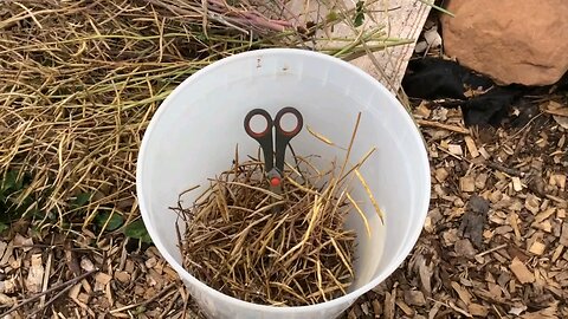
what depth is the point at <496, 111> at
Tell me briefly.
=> Approximately 200 cm.
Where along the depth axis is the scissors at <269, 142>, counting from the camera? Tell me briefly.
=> About 164 cm.
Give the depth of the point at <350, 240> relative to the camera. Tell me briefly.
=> About 175 cm from the camera.
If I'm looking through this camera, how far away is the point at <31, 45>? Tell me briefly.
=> Approximately 193 cm.
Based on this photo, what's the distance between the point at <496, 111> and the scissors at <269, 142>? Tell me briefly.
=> Somewhere around 51 cm.
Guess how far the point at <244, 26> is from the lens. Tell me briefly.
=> Estimated at 190 cm.
